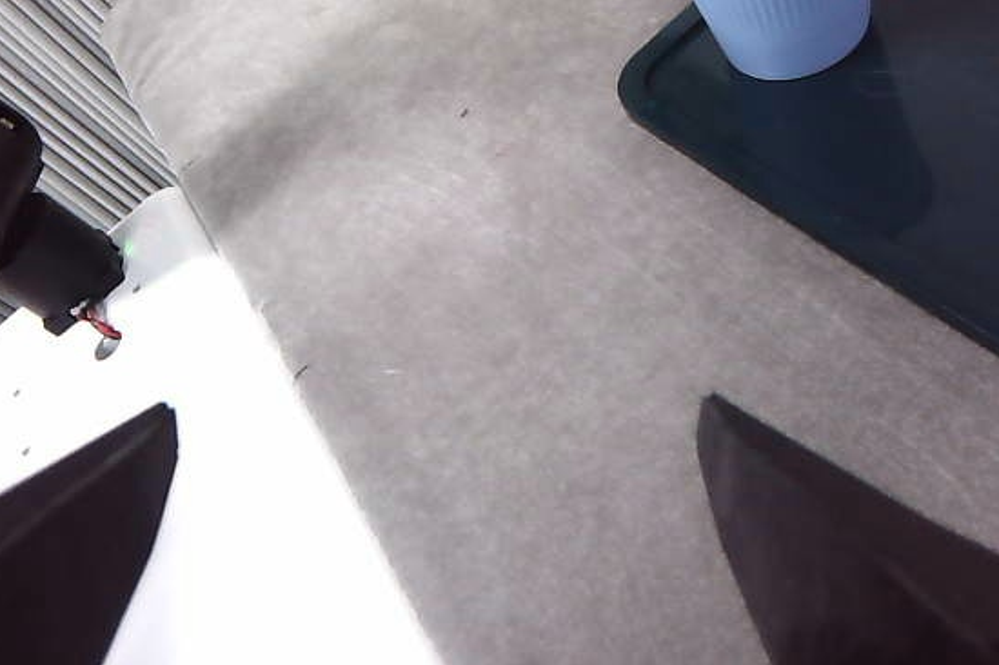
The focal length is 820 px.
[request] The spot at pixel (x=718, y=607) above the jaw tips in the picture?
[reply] Nope.
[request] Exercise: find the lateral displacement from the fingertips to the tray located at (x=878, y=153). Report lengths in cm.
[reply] Right by 15.7 cm.
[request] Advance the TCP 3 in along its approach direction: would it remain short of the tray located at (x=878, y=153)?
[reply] Yep.
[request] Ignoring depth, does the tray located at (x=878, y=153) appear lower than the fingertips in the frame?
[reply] Nope.
